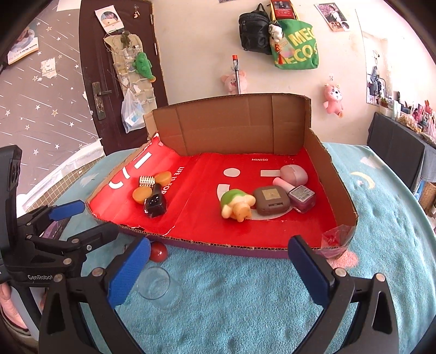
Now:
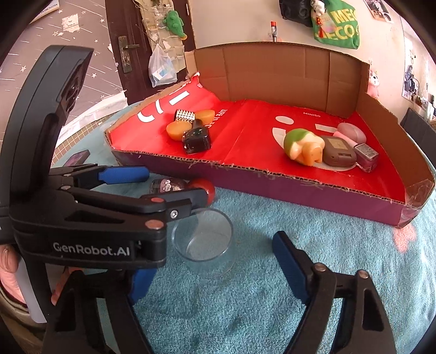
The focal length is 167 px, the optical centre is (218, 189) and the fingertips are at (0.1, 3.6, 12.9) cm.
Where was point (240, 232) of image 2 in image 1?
[184, 279]
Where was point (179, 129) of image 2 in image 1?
[142, 195]
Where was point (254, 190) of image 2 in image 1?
[193, 249]
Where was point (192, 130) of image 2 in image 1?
[151, 197]
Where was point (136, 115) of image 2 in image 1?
[107, 185]
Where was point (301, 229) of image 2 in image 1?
[229, 275]
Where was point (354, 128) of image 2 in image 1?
[295, 170]
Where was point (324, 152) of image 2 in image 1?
[256, 206]
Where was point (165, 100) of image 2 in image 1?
[130, 165]
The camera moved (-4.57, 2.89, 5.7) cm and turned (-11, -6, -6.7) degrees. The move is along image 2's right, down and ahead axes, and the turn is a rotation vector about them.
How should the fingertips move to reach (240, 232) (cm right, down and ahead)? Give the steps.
In image 1: (184, 279)
Lens distortion: too large to triangulate
Estimated depth: about 12.6 cm
Right of the camera: about 1.7 cm
Down from the camera: about 3.4 cm
Offset = (right, down, depth) - fingertips = (1.7, 3.4, 12.6) - (0.1, 3.6, 12.9) = (1.6, -0.2, -0.3) cm
Would closing now pinch that exact spot? yes
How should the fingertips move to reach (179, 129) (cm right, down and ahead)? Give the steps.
In image 1: (142, 195)
Lens distortion: too large to triangulate
Estimated depth: about 21.9 cm
Right of the camera: about -5.5 cm
Down from the camera: about -8.4 cm
Offset = (right, down, depth) - fingertips = (-5.5, -8.4, 21.9) - (0.1, 3.6, 12.9) = (-5.6, -12.0, 9.0) cm
Would closing now pinch that exact spot? no
